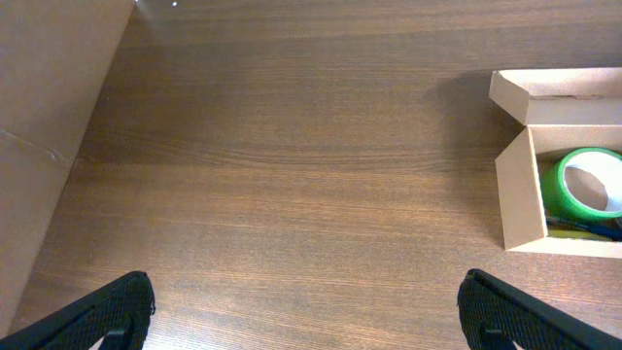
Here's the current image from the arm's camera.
viewer distance to the spot at x=71, y=154 (centimeters) = 59
front-most of the spot at x=362, y=34, the spot at x=581, y=272 = spot at x=581, y=272
the spot at x=194, y=155 observed depth (centimeters) = 55
estimated depth of the spot at x=200, y=17 (centimeters) = 68
the spot at x=266, y=99 depth estimate (centimeters) = 57
the spot at x=448, y=243 depth (centimeters) = 43
the spot at x=448, y=243 distance from the spot at x=362, y=34 (centimeters) = 40
